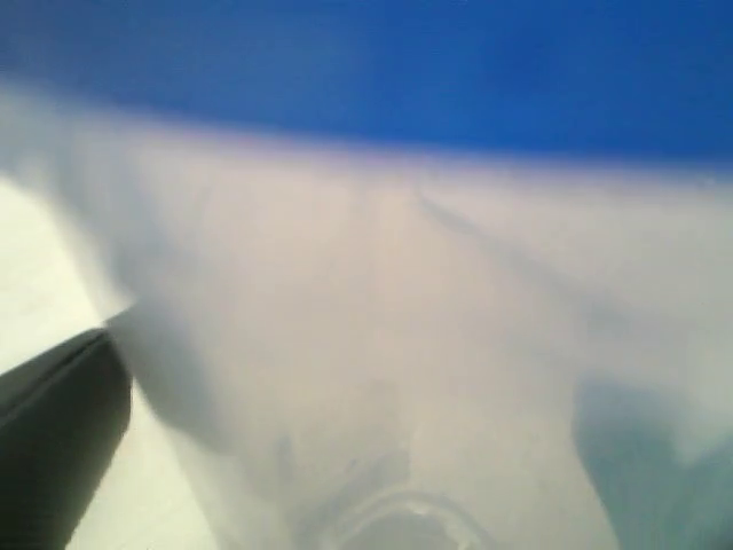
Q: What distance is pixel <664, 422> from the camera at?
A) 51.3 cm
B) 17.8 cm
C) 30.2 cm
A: C)
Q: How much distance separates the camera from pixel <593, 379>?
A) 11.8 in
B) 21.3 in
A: A)
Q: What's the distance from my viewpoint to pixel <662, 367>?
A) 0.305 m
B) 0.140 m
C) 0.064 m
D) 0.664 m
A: A)
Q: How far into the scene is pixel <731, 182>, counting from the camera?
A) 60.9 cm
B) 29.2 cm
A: B)
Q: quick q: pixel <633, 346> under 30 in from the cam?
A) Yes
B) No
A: A)
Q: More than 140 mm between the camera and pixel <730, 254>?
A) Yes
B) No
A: A)
